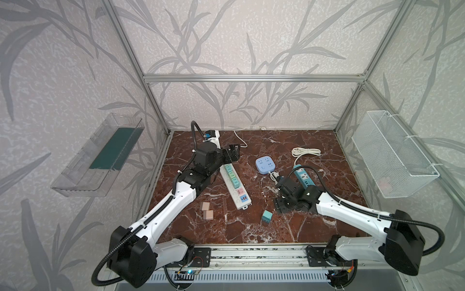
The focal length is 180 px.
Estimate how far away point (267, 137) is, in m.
1.217
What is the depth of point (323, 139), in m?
1.200
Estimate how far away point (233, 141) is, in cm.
119.4
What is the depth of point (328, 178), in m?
1.010
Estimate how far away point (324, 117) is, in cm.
121.6
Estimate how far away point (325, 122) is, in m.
1.255
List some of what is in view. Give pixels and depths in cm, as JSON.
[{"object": "coiled white teal-strip cable", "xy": [297, 152], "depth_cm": 109.9}]
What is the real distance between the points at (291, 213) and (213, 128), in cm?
77.2
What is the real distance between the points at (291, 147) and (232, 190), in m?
0.479
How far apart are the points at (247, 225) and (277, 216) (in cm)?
15.2
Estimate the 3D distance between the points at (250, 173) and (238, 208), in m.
0.222
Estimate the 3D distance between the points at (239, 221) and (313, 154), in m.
0.601
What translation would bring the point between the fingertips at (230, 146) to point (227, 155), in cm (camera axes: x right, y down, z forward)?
-0.6, 3.4, -10.1
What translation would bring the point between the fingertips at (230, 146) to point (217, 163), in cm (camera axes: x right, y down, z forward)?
-3.8, 6.2, -13.2
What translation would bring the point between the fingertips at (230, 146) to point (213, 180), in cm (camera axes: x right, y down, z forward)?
-6.2, 13.0, -9.2
